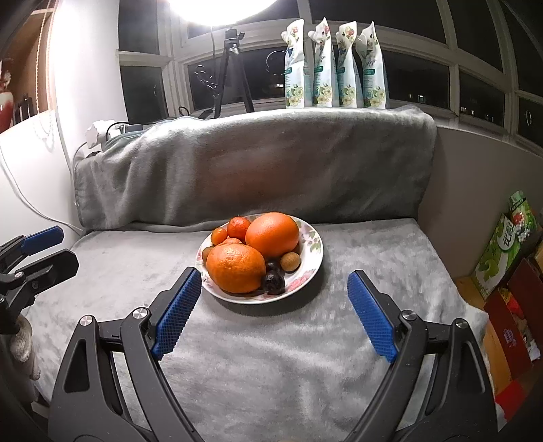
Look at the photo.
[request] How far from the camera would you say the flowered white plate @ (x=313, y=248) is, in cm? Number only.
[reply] 27.8
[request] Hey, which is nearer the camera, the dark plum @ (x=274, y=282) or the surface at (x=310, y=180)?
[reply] dark plum @ (x=274, y=282)
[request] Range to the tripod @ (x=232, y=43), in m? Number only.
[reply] 0.309
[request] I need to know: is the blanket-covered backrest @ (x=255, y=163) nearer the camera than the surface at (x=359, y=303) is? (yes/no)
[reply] no
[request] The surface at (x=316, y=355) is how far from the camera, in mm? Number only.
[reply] 170
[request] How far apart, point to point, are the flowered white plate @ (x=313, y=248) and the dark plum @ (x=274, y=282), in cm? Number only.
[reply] 8.3
